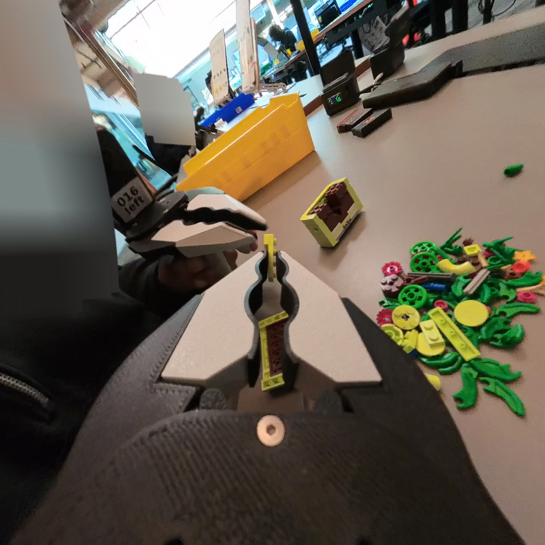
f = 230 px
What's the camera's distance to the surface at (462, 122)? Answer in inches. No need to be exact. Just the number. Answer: 11
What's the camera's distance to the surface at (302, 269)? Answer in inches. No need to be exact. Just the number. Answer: 4
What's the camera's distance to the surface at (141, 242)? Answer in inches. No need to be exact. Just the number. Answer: 8
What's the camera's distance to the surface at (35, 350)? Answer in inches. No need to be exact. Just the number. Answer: 7
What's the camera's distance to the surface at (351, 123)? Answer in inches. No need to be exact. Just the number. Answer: 17
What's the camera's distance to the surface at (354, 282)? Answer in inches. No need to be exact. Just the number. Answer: 8
